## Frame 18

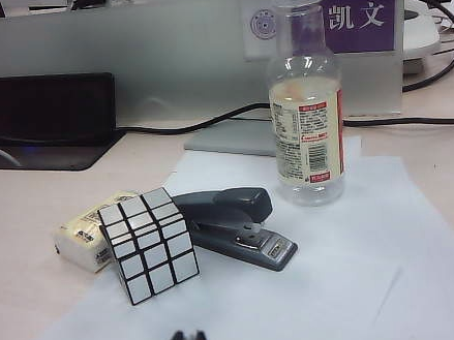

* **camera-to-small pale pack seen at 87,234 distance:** 40.4 centimeters
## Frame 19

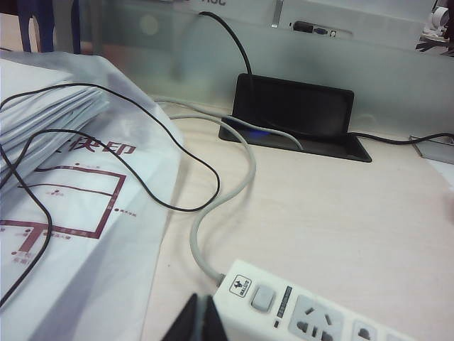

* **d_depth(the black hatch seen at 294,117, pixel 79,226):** 32.6 centimeters
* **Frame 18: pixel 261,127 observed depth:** 59.9 centimeters
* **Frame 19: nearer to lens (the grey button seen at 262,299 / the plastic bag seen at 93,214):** the grey button
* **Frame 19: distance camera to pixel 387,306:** 29.1 centimeters
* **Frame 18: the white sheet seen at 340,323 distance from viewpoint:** 32.0 centimeters
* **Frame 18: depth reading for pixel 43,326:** 36.0 centimeters
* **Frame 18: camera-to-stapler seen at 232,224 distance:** 38.6 centimeters
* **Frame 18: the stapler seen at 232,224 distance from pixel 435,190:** 19.6 centimeters
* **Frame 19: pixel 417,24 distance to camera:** 67.9 centimeters
